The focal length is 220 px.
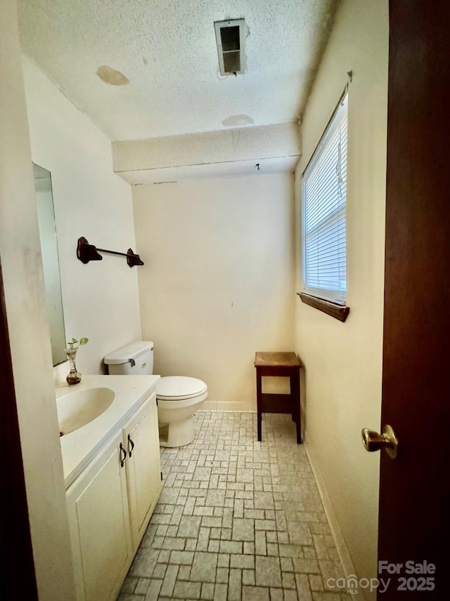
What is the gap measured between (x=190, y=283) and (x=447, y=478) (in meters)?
2.08

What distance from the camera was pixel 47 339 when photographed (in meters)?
0.55

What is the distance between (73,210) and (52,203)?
16cm

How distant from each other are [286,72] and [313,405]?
2.09 meters

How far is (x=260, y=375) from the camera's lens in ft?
6.05

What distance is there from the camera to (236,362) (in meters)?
2.27

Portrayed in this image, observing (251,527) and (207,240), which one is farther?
(207,240)

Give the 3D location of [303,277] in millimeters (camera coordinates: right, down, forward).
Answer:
(662, -197, 1884)

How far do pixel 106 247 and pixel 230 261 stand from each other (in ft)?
3.55

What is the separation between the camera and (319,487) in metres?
1.40

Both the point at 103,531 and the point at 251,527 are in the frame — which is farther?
the point at 251,527

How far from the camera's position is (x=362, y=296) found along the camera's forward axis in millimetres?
823

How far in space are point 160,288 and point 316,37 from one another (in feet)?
6.58

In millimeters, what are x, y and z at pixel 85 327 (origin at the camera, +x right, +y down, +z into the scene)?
(-944, 179, 1507)

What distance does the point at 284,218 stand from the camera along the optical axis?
210cm

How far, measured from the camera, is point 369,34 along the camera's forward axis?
0.73 metres

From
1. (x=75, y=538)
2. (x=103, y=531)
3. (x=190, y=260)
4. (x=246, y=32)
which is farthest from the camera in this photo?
(x=190, y=260)

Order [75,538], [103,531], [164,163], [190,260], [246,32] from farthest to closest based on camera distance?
[190,260] → [164,163] → [246,32] → [103,531] → [75,538]

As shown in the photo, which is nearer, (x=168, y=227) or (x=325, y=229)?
(x=325, y=229)

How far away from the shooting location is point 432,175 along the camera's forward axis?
368mm

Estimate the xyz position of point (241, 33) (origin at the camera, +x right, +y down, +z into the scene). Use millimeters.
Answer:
(78, -1257, 1044)

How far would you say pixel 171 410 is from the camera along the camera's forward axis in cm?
170

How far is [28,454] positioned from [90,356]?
1.21m
